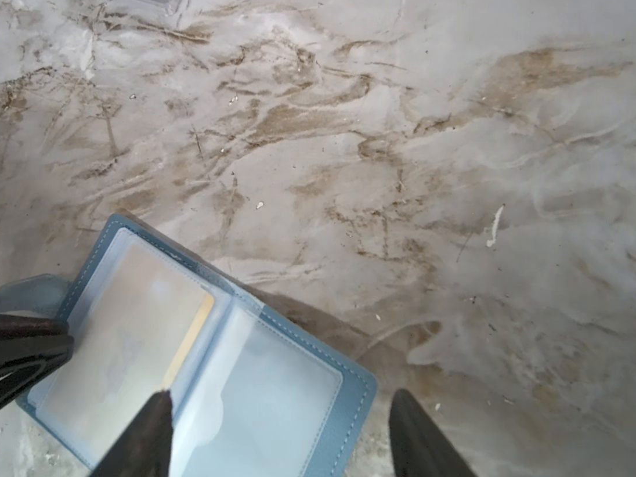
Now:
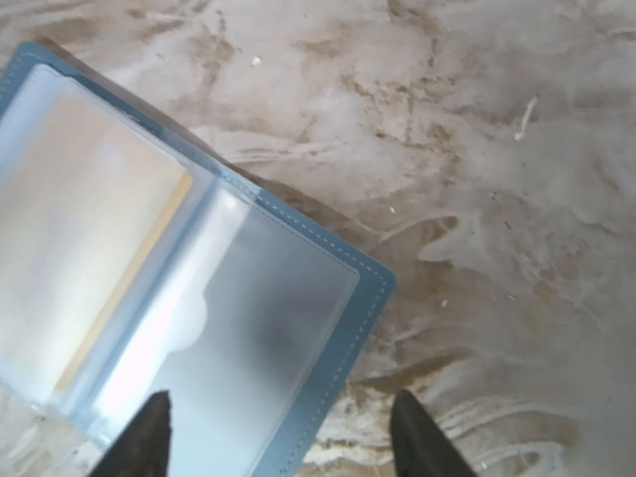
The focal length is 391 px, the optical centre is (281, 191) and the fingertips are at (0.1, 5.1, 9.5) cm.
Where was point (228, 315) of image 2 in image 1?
[240, 412]
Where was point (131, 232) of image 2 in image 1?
[171, 345]
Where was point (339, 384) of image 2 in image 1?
out of view
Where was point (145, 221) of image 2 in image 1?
[181, 336]
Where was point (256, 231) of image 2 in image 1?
[260, 340]
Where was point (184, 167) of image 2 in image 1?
[208, 292]
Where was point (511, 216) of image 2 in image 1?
[494, 318]
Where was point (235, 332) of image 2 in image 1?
[247, 429]
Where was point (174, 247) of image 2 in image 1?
[203, 356]
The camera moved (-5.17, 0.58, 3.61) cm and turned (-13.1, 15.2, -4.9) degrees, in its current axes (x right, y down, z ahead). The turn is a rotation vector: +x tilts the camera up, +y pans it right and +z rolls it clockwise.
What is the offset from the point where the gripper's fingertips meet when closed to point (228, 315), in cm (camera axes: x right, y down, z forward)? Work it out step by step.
In image 1: (240, 412)
Lens distortion: small
With the camera's turn undone = (240, 412) rotated by (13.1, -15.2, 4.9) degrees = (124, 308)
Shift in x = 124 − 228 = -104 px
Pixels from centre = 124 − 281 = -157 px
Depth = (focal length × move right − pixels from centre × move ahead) / shift = (391 × (-5.17) − (-157) × 3.61) / (-104) = (-2021.47 − (-566.77)) / (-104) = -1454.7 / (-104) = 14.0 cm
Right of the camera ≈ -1.9 cm
Down from the camera ≈ 4.1 cm
Offset = (right, down, depth) − fingertips = (-1.9, 4.1, 14.0) − (0.1, 5.1, 9.5) = (-2.0, -1.0, 4.5) cm
Is that point where the fingertips would close? no
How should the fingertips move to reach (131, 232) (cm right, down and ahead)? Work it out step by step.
In image 1: (171, 345)
Lens distortion: small
With the camera's turn undone = (171, 345) rotated by (13.1, -15.2, 4.9) degrees = (48, 246)
Shift in x = 48 − 131 = -83 px
Pixels from centre = 48 − 281 = -233 px
Depth = (focal length × move right − pixels from centre × move ahead) / shift = (391 × (-5.17) − (-233) × 3.61) / (-83) = (-2021.47 − (-841.13)) / (-83) = -1180.34 / (-83) = 14.2 cm
Right of the camera = (x − centre x) × depth / focal length = (131 − 281) × 14.2 / 391 = -5.4 cm
Down from the camera = (y − centre y) × depth / focal length = (232 − 191) × 14.2 / 391 = 1.5 cm
Offset = (right, down, depth) − fingertips = (-5.4, 1.5, 14.2) − (0.1, 5.1, 9.5) = (-5.5, -3.6, 4.7) cm
Is that point where the fingertips would close? no
